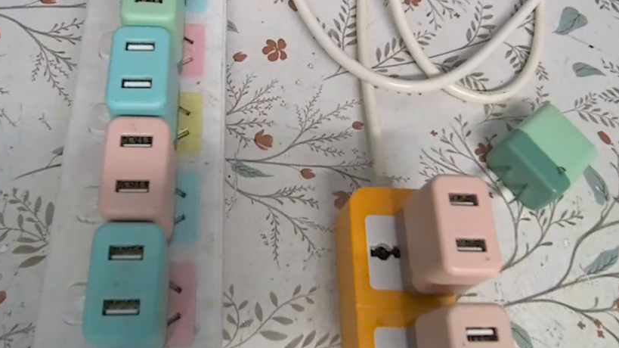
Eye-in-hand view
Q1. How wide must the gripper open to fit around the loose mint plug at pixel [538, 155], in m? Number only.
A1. 0.050

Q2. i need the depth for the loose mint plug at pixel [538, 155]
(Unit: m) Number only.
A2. 0.284

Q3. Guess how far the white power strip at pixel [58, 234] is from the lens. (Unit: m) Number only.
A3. 0.229

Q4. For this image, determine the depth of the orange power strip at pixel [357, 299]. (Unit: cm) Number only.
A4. 23.5

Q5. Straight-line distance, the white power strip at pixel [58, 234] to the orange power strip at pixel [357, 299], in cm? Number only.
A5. 13.8

